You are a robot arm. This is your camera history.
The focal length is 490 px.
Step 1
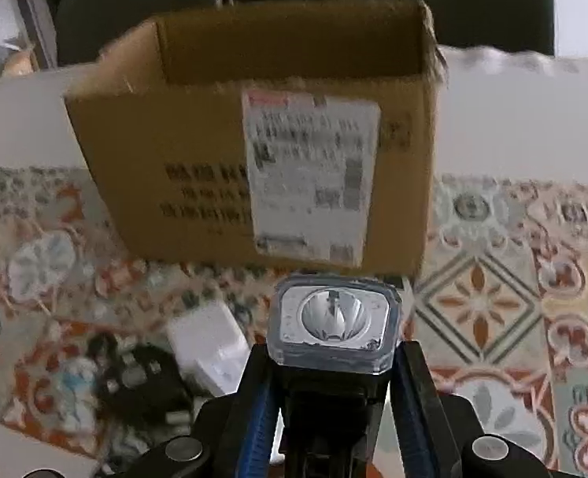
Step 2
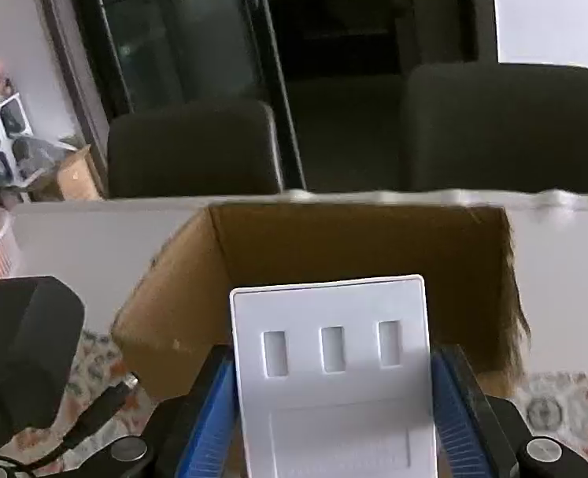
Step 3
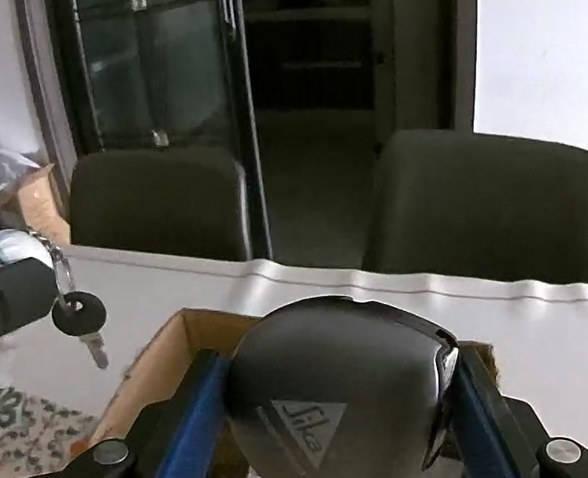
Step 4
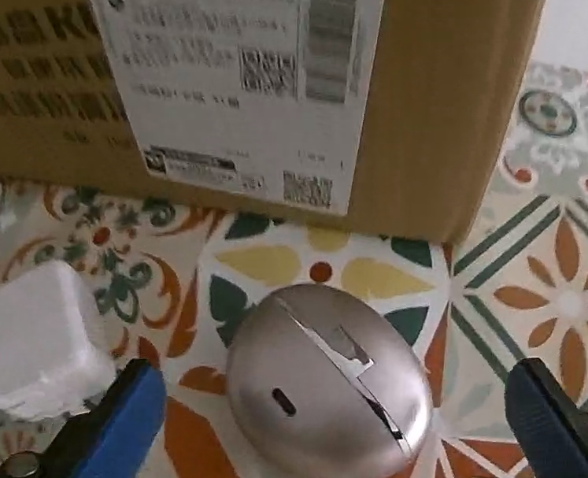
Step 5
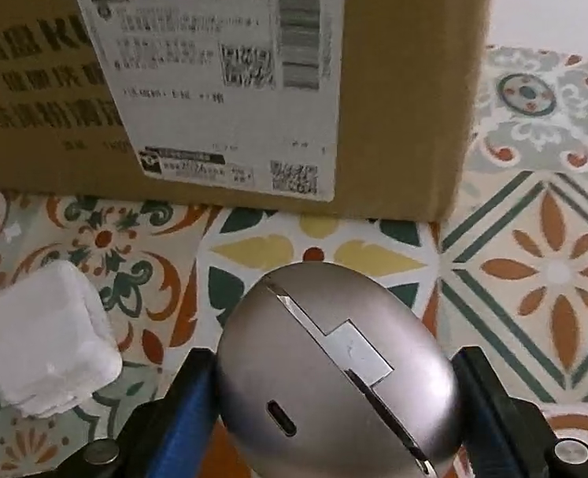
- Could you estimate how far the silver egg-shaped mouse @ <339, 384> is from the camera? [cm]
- 9.4 centimeters
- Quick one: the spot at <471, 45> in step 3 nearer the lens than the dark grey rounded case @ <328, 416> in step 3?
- no
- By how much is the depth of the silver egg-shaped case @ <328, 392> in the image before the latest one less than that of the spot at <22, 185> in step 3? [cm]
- 154.8 centimeters
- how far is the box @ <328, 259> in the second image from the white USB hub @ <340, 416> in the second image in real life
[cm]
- 26.5 centimeters
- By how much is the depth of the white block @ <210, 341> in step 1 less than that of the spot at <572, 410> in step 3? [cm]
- 10.9 centimeters
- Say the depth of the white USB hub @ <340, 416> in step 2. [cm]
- 10.9 centimeters
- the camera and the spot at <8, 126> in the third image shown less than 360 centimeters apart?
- yes
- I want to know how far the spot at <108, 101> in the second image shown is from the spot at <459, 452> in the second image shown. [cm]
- 200.6 centimeters
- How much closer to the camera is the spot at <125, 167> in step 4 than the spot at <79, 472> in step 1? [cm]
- 8.4 centimeters
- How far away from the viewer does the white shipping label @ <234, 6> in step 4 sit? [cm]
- 10.3 centimeters
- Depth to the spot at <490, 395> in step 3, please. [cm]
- 8.9 centimeters
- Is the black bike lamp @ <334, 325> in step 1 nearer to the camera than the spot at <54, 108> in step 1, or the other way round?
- the black bike lamp @ <334, 325> in step 1
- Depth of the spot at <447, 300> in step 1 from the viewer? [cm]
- 32.0 centimeters
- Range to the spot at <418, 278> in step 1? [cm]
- 33.7 centimeters
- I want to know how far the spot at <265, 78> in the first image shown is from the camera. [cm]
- 40.0 centimeters
